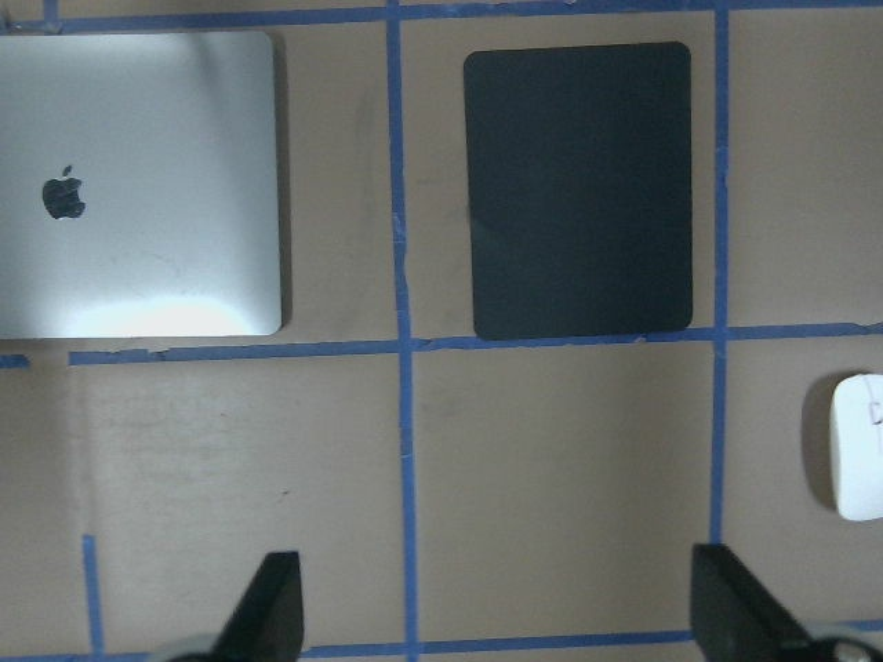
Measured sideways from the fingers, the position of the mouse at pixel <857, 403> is 30.1 centimetres right.
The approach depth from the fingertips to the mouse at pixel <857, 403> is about 32.2 centimetres.
